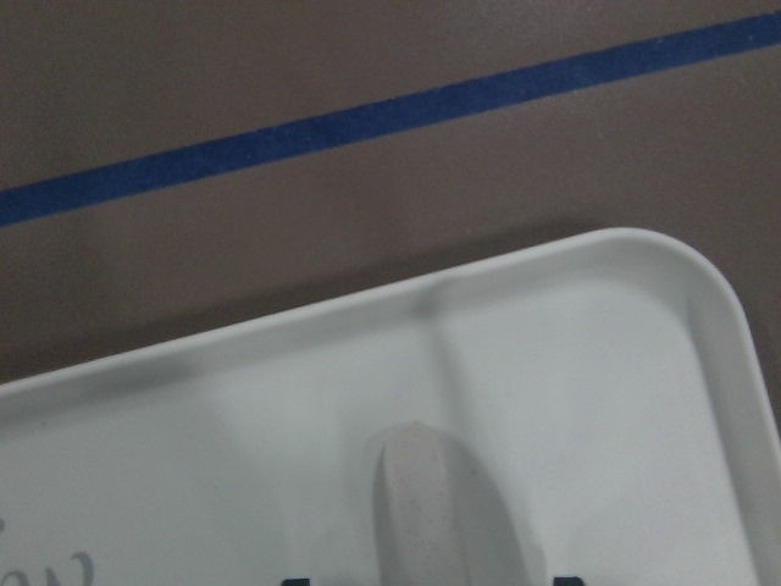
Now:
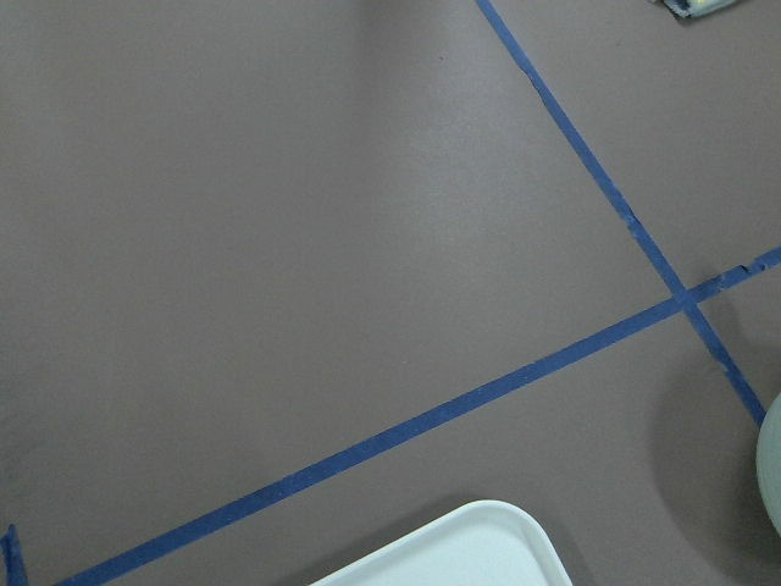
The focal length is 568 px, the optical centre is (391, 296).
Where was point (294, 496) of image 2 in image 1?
[278, 165]
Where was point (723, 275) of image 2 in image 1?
out of view
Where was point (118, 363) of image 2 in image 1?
out of view
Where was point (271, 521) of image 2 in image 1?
[229, 200]
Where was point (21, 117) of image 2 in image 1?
out of view
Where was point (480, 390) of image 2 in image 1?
[657, 43]
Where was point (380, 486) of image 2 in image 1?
[437, 178]
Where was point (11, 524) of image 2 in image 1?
out of view
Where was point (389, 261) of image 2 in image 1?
out of view
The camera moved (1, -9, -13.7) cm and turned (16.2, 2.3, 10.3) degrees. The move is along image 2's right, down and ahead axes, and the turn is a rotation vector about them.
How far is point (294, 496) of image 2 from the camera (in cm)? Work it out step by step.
Same point in image 1: (278, 165)
Lens distortion: small
Without the rotation = (278, 165) rotated by (-16.2, -2.3, -10.3) degrees = (249, 351)
Shift in y = 351 − 496 = -145 px
Pixels from centre = 351 − 296 = 55 px
Depth = (focal length × move down − pixels from centre × move ahead) / shift = (568 × (-9) − 55 × (-13.7)) / (-145) = (-5112 − (-753.5)) / (-145) = -4358.5 / (-145) = 30.1 cm
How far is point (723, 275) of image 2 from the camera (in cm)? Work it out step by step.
Same point in image 1: out of view, so can't triangulate
Estimated depth ≈ 35.0 cm
